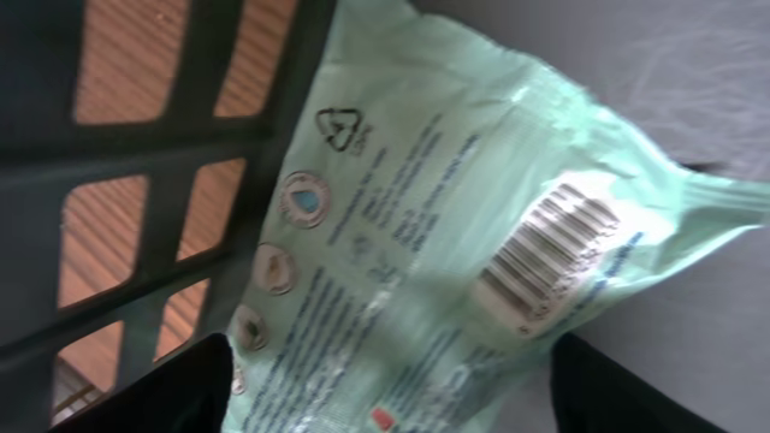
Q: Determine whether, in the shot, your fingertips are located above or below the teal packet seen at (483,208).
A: below
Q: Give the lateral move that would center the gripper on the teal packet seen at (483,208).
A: 0.8 in right
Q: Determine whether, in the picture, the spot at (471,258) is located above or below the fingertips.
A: above
